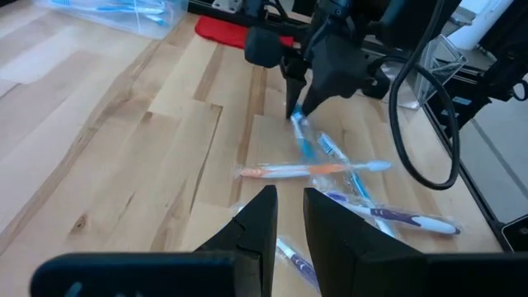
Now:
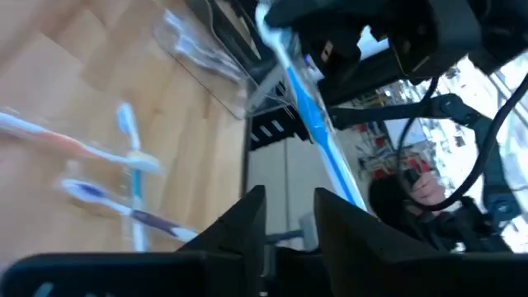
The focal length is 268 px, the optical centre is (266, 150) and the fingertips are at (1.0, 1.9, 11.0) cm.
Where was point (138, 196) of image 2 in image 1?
[367, 197]
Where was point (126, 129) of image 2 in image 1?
[331, 151]
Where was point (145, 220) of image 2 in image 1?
[385, 215]
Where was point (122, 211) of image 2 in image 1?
[362, 210]
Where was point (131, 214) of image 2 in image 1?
[371, 212]
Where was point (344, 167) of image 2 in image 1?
out of view
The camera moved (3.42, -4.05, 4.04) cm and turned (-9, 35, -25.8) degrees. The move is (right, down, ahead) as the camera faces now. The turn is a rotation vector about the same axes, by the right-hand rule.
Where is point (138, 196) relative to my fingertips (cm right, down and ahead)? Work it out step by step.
Same point in image 1: (367, 197)
Lens distortion: small
With the camera's turn undone = (367, 197) rotated by (9, -35, 25.8) degrees = (182, 155)
Parallax in x = 182 - 138 = 44 px
Pixels from centre = 182 - 266 = -84 px
Depth = (focal length * move right - pixels from centre * move ahead) / parallax = (268 * 3.42 - (-84) * 4.04) / 44 = (916.56 - (-339.36)) / 44 = 1255.92 / 44 = 28.5 cm
Right of the camera = (x - centre x) * depth / focal length = (138 - 266) * 28.5 / 268 = -13.6 cm
Down from the camera = (y - centre y) * depth / focal length = (196 - 150) * 28.5 / 268 = 4.9 cm
From the fingertips = (right, down, depth) - fingertips = (-13.6, 4.9, 28.5) - (1.0, 1.9, 11.0) = (-14.6, 3.0, 17.5) cm
Is that point where the fingertips would close? no
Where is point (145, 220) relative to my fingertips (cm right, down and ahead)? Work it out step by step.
Same point in image 1: (385, 215)
Lens distortion: small
With the camera's turn undone = (385, 215) rotated by (9, -35, 25.8) degrees = (190, 176)
Parallax in x = 190 - 145 = 45 px
Pixels from centre = 190 - 266 = -76 px
Depth = (focal length * move right - pixels from centre * move ahead) / parallax = (268 * 3.42 - (-76) * 4.04) / 45 = (916.56 - (-307.04)) / 45 = 1223.6 / 45 = 27.2 cm
Right of the camera = (x - centre x) * depth / focal length = (145 - 266) * 27.2 / 268 = -12.3 cm
Down from the camera = (y - centre y) * depth / focal length = (220 - 150) * 27.2 / 268 = 7.1 cm
From the fingertips = (right, down, depth) - fingertips = (-12.3, 7.1, 27.2) - (1.0, 1.9, 11.0) = (-13.3, 5.2, 16.2) cm
Is that point where the fingertips would close? no
